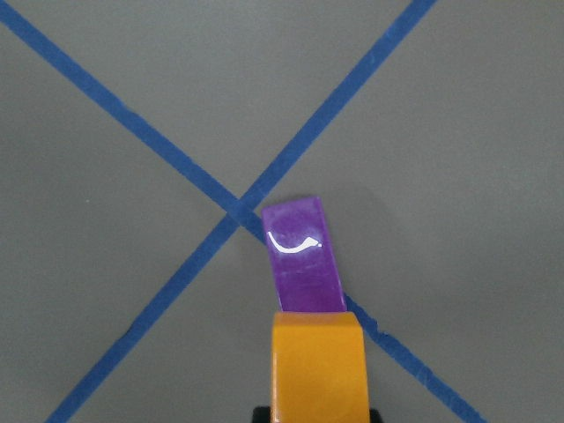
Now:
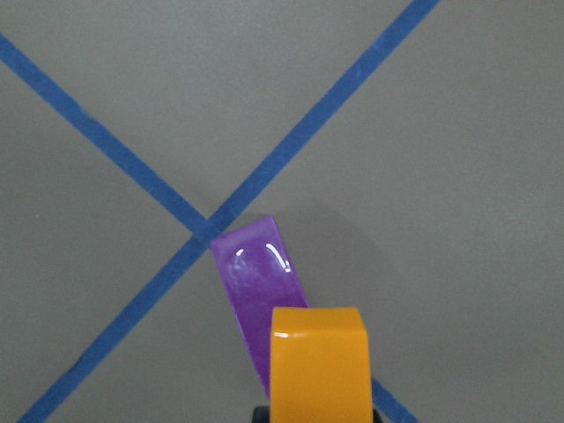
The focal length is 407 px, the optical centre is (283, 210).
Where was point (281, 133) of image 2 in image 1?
[303, 118]
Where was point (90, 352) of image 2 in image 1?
[140, 319]
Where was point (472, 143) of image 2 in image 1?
[479, 120]
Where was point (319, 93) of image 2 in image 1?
[337, 80]
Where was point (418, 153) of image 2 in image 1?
[429, 132]
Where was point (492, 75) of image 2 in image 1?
[496, 57]
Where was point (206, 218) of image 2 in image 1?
[238, 198]
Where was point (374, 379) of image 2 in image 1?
[392, 336]
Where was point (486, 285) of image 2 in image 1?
[492, 249]
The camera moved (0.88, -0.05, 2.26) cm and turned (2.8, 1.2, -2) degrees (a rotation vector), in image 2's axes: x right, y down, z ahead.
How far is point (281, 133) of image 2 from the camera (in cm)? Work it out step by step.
Match in image 1: (303, 118)
Lens distortion: small
Corrected for the turn = (303, 118) rotated by (-2.8, -1.2, 2) degrees = (297, 139)
Parallax in x = 297 - 281 = 16 px
Pixels from centre = 297 - 283 = 14 px
Depth = (focal length * move right - pixels from centre * move ahead) / parallax = (407 * 0.88 - 14 * 2.26) / 16 = (358.16 - 31.64) / 16 = 326.52 / 16 = 20.4 cm
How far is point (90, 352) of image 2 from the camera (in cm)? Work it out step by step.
Match in image 1: (140, 319)
Lens distortion: small
Corrected for the turn = (140, 319) rotated by (-2.8, -1.2, 2) degrees = (124, 336)
Parallax in x = 124 - 90 = 34 px
Pixels from centre = 124 - 283 = -159 px
Depth = (focal length * move right - pixels from centre * move ahead) / parallax = (407 * 0.88 - (-159) * 2.26) / 34 = (358.16 - (-359.34)) / 34 = 717.5 / 34 = 21.1 cm
